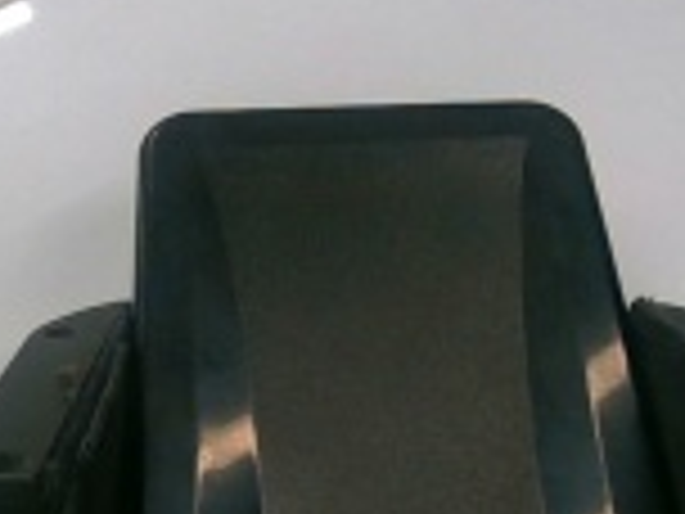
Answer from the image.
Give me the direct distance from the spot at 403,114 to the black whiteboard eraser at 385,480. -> Approx. 4.0 cm.
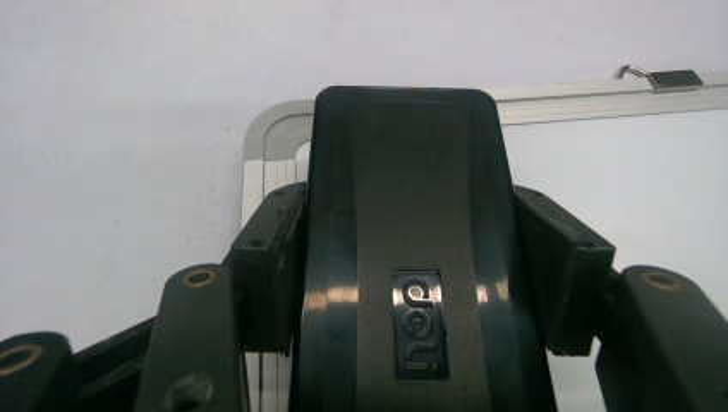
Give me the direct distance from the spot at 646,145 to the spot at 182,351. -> Approx. 15.6 cm.
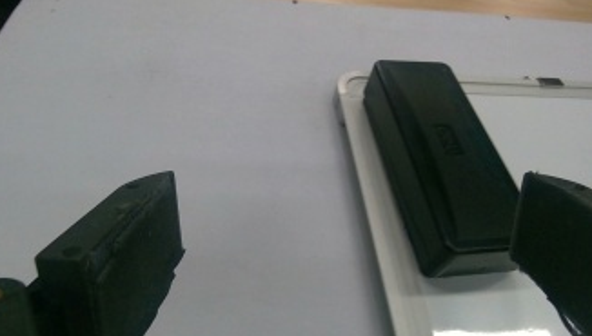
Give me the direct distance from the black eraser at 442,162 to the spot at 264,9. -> Approx. 21.1 cm.
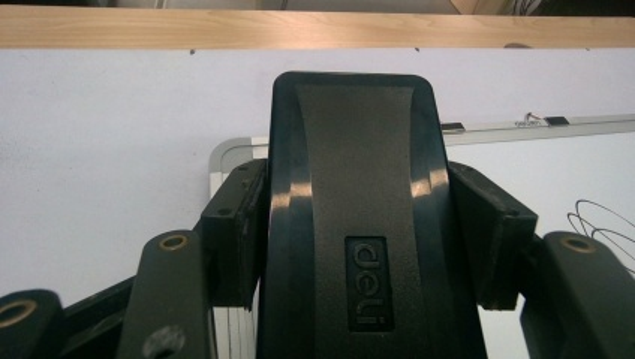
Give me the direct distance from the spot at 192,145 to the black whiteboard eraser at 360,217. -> Approx. 15.9 cm.
